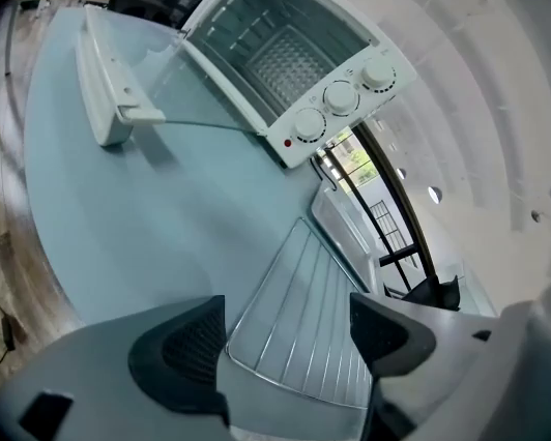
Of the rack seen at (303, 318) and the surface at (323, 214), which is a longer way from the camera? Answer: the surface at (323, 214)
Now find how far the rack seen at (303, 318) is from the surface at (201, 312). No need to be exact. Answer: around 5 in
Estimate the distance from the camera to the surface at (320, 118). No need to be exact. Answer: around 8 in
Depth estimate for the surface at (368, 98), please. No need to be exact. Answer: around 6 in
Which is nearest the camera out of the surface at (233, 142) and the surface at (252, 353)? Answer: the surface at (252, 353)
Which sits in front relative to the camera, the surface at (201, 312) or the surface at (243, 181)? Answer: the surface at (201, 312)
